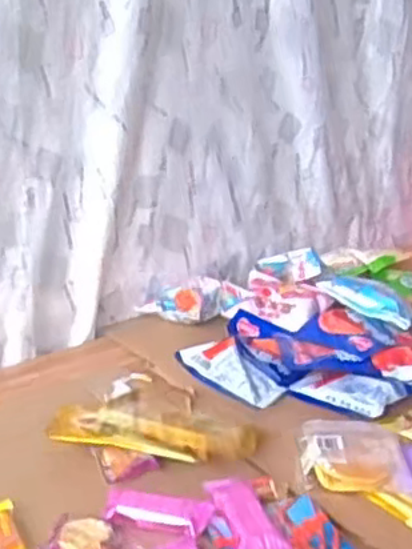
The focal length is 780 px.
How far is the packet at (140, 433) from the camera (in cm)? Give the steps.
Opposite edges: (51, 421), (257, 447)
Real size ≈ 19.8 cm
Size in pixels = √((257 − 51)² + (447 − 421)²) = 208 px
Depth = focal length × real size / size in pixels = 780 × 19.8 / 208 = 74.2 cm
